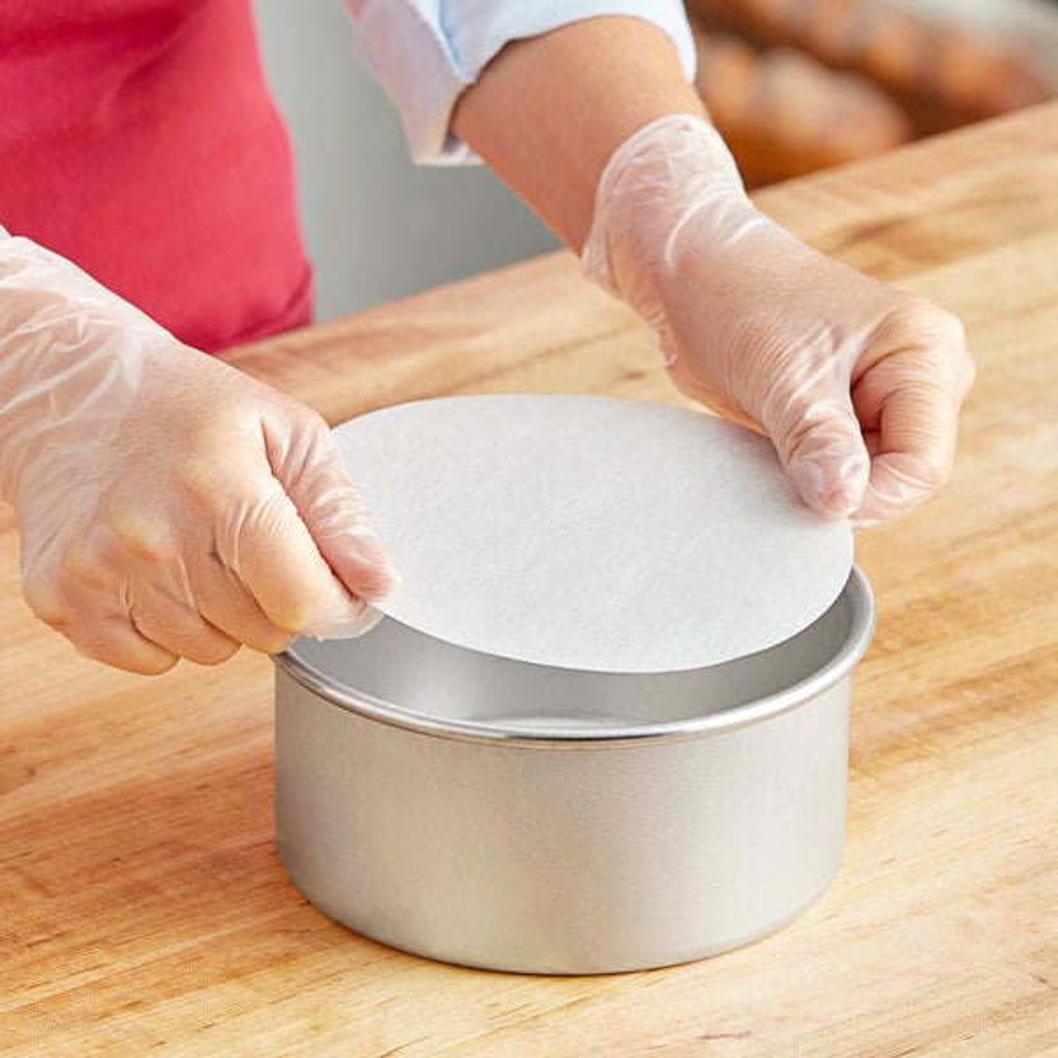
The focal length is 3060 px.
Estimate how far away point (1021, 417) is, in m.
1.07
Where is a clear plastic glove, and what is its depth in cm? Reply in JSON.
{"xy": [780, 327], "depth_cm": 90.9}
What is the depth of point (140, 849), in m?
0.85
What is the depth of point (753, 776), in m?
0.78
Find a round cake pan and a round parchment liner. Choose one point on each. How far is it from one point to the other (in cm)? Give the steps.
Round cake pan: at (566, 796), depth ≈ 76.6 cm
Round parchment liner: at (593, 529), depth ≈ 81.2 cm
Difference in the image plane ≈ 6.7 cm
Depth difference = 81.2 - 76.6 = 4.6 cm
Straight-line distance = sqrt(difference in the image plane^2 + depth difference^2) = sqrt(6.7^2 + 4.6^2) = 8.1 cm
